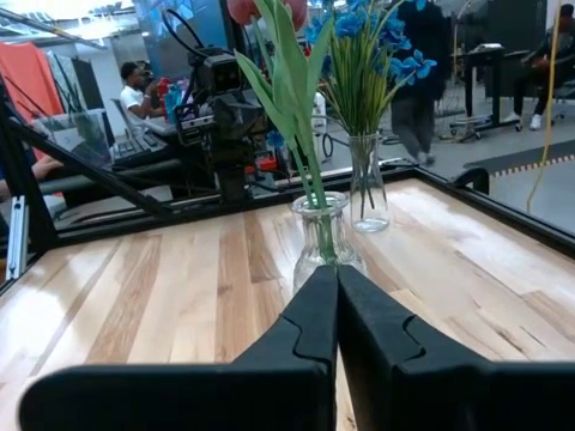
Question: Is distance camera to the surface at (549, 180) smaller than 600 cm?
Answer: yes

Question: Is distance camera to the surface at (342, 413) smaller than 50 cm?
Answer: yes

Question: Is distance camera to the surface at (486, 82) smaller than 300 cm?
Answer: no

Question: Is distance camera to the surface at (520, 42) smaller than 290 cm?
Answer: no

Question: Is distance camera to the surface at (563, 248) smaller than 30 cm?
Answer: no

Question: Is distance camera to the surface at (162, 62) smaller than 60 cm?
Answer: no

